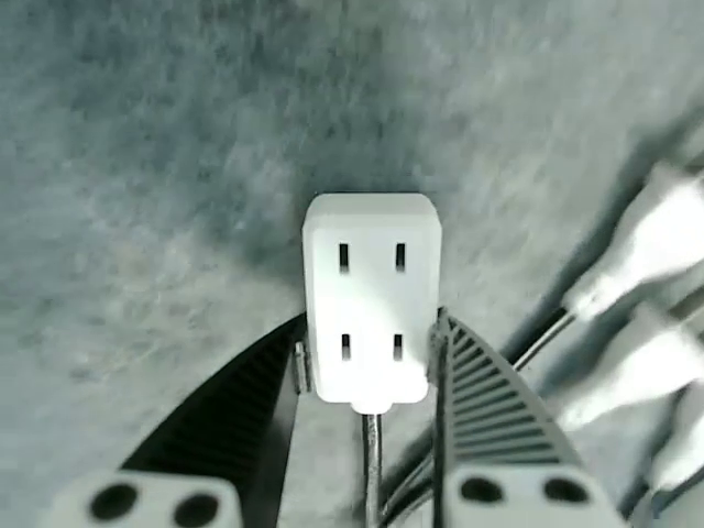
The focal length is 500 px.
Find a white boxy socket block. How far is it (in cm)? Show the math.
Location: (370, 244)
Edge pixels: (307, 303), (437, 303)
Size in pixels = 437 - 307 = 130 px
Real size ≈ 3.3 cm
Depth = focal length * real size / size in pixels = 500 * 3.3 / 130 = 12.7 cm
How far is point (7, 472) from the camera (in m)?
0.17
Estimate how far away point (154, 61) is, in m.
0.13
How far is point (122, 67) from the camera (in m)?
0.13
